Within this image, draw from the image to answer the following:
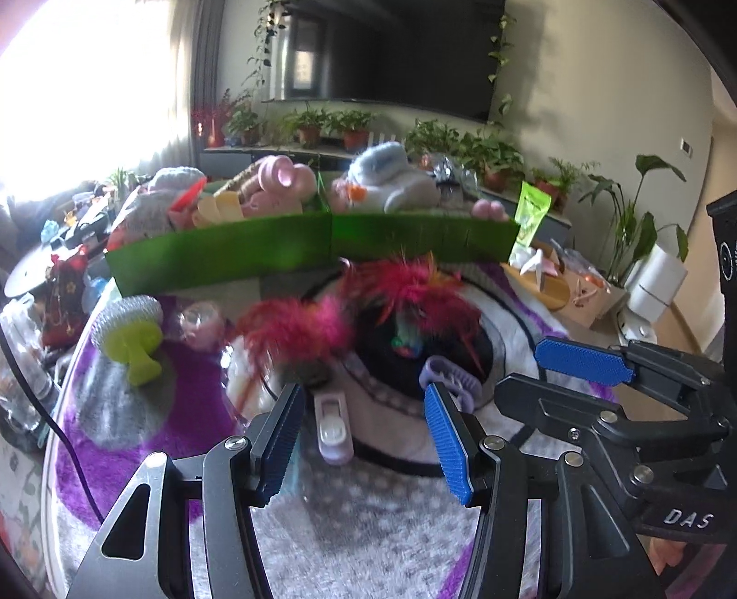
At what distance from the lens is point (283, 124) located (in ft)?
4.757

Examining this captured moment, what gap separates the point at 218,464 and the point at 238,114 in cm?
230.7

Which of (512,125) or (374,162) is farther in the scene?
(512,125)

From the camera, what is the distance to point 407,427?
0.195 m

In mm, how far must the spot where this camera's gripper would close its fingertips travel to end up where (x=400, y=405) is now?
90

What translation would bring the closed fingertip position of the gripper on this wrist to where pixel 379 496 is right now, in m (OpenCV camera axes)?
(0.009, 0.081, 0.024)

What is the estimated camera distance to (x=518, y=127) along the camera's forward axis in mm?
1135

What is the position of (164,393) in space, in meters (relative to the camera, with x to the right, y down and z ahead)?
(-0.166, 0.065, 0.184)

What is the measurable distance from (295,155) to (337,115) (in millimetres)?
379

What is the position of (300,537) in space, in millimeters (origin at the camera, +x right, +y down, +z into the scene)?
(-39, 132, 127)

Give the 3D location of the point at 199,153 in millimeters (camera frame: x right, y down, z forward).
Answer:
(-1460, -1408, 1887)

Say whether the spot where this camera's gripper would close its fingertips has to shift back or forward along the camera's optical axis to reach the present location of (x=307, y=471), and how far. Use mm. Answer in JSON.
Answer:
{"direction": "forward", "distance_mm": 31}

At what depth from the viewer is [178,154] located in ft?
6.084

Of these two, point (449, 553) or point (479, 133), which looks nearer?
point (449, 553)

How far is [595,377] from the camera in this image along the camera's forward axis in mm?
110

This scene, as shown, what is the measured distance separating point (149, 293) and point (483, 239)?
0.437 meters

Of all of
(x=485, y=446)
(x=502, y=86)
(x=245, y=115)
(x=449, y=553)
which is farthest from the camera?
(x=245, y=115)

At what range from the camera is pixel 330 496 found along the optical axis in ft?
0.495

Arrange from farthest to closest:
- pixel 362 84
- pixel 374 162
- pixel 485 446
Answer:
1. pixel 362 84
2. pixel 374 162
3. pixel 485 446

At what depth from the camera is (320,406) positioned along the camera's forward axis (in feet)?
0.590

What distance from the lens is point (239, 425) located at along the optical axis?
0.165 meters

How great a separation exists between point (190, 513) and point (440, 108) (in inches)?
69.33

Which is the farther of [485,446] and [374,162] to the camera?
[374,162]

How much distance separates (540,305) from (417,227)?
192mm

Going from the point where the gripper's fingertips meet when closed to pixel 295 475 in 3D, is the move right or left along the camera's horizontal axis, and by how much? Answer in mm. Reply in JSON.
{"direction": "left", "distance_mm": 45}

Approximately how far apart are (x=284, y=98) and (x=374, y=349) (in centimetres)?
213.0

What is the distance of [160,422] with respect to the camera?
165 millimetres
